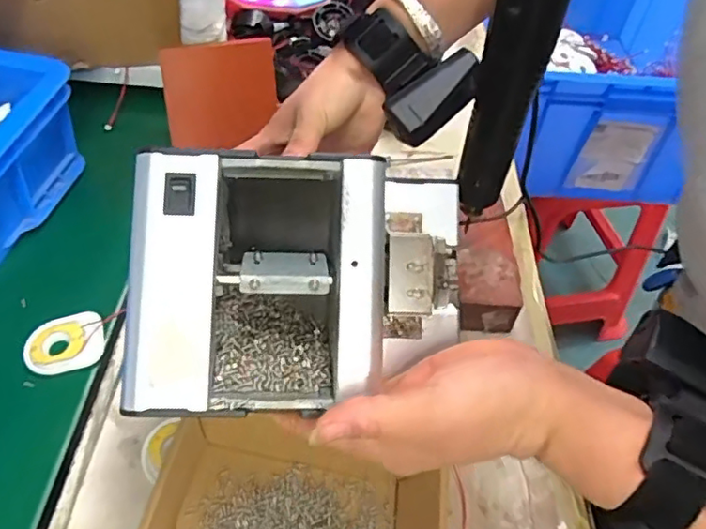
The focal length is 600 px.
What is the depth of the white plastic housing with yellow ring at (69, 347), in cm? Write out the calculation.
Endpoints: (22, 357), (105, 336)
True size ≈ 6.7 cm
Apparent size = sqrt((105 - 22)^2 + (357 - 336)^2) = 86 px
Distance from the camera = focal length * true size / apparent size = 600 * 6.7 / 86 = 46.7 cm
